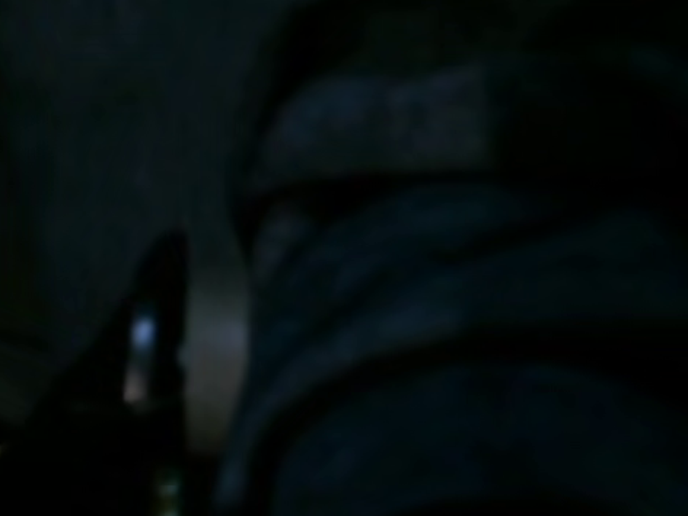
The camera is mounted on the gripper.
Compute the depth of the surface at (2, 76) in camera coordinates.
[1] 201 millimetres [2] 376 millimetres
[1]
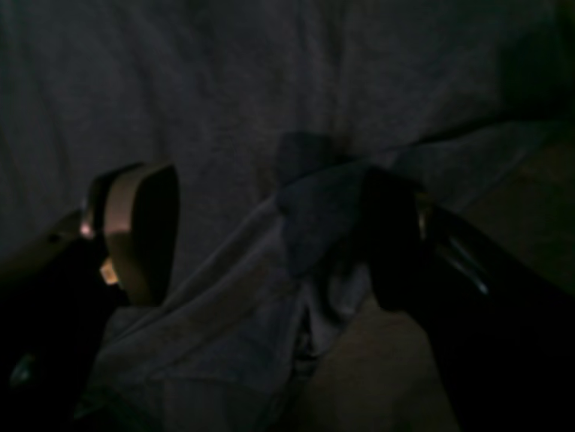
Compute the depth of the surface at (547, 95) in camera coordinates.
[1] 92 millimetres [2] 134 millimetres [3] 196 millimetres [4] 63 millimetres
[2]
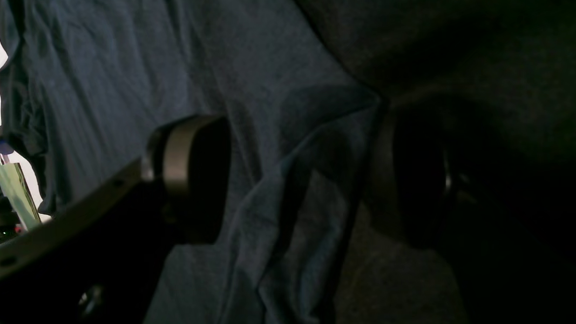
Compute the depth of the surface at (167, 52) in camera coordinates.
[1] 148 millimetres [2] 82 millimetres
[1]
